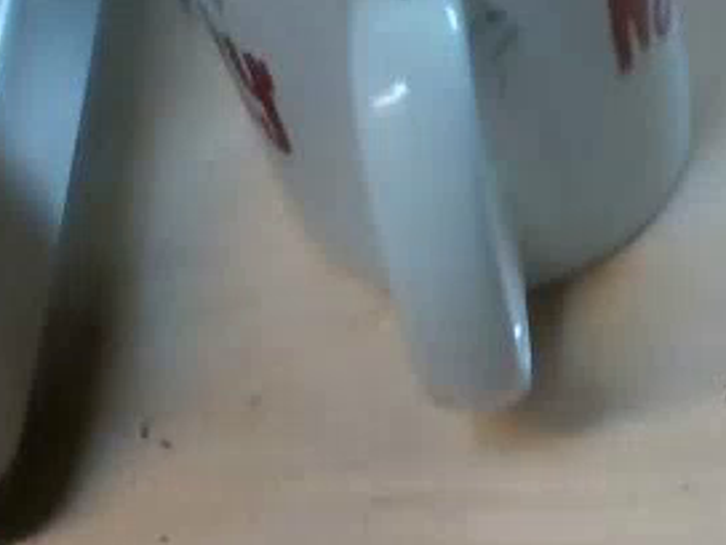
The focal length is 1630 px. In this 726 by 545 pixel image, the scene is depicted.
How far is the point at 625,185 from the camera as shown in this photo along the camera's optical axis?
279 mm

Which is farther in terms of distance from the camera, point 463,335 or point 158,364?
point 158,364

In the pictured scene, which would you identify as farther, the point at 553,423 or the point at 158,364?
the point at 158,364

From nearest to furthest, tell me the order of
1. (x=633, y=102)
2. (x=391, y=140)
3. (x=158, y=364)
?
(x=391, y=140)
(x=633, y=102)
(x=158, y=364)

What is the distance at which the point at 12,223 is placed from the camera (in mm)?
277

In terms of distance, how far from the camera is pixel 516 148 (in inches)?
10.21

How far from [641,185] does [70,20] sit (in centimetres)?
11.4

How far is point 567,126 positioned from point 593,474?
0.185 ft

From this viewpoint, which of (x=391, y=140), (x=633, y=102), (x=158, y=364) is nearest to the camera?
(x=391, y=140)

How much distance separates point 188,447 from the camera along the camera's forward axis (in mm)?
285

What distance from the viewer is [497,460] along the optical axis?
268mm

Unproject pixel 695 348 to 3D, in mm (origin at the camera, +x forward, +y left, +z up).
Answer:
(273, -56, -13)

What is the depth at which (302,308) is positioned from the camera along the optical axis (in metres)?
0.300

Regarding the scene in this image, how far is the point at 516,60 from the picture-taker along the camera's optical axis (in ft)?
0.809

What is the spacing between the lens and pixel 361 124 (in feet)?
0.704

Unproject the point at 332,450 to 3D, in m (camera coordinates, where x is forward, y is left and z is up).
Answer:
(0.278, 0.005, -0.030)

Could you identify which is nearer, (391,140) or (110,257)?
(391,140)

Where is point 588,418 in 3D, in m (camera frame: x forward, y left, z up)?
(0.269, -0.037, -0.024)

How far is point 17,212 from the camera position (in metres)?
0.280

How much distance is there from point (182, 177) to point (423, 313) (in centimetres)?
11.5

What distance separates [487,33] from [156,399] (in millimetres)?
97

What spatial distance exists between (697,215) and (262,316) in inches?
3.21

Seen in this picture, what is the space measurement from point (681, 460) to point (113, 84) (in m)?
0.156
